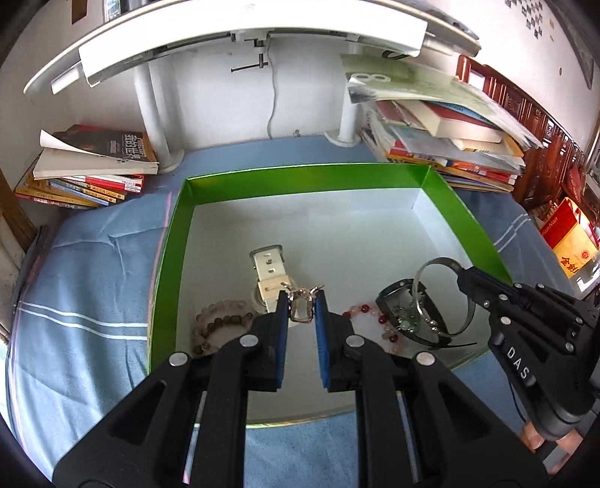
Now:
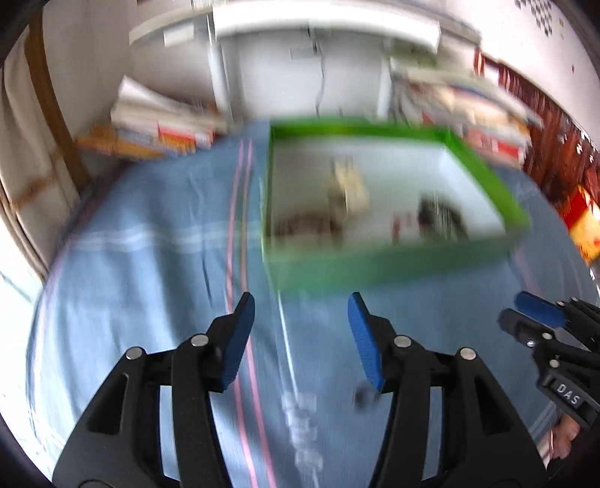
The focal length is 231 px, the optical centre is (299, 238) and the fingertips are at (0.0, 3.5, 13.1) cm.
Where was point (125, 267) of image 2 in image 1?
[65, 350]
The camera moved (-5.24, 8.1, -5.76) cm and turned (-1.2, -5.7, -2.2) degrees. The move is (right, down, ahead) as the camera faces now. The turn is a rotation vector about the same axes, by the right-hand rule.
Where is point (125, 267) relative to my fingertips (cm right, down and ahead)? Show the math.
Match in image 1: (65, 350)
Lens distortion: too large to triangulate
Estimated depth ≈ 22.0 cm
Right of the camera ≈ -21.0 cm
Down from the camera ≈ 3.6 cm
Offset = (right, down, depth) − fingertips = (-21.0, 3.6, 22.0) − (0.0, 3.5, 13.1) = (-21.0, 0.1, 8.9) cm
Is that point where the fingertips would close? no
